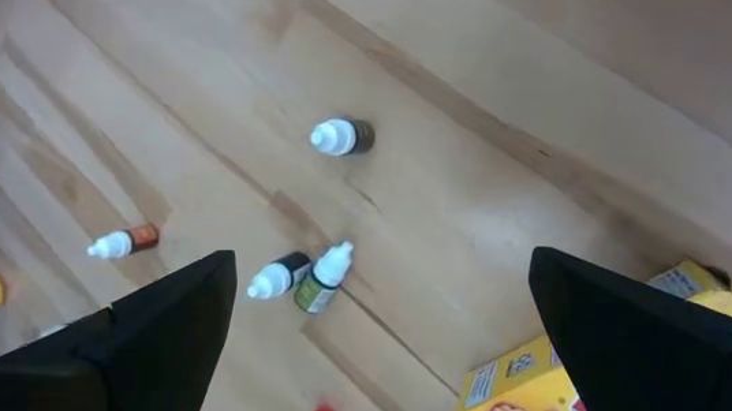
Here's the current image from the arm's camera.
Identify the one closer to the camera: the yellow box at (540, 391) or pixel (215, 288).

pixel (215, 288)

Using depth, how far is the yellow box at (540, 391) from pixel (183, 253)?

0.247 meters

Length of the straight line joining pixel (321, 399) and pixel (627, 119)?

0.234 meters

Please compare pixel (627, 119) and pixel (165, 134) and say which is nearer to the camera.

pixel (627, 119)

Pixel (321, 399) and pixel (667, 347): which one is nearer to the camera?

pixel (667, 347)

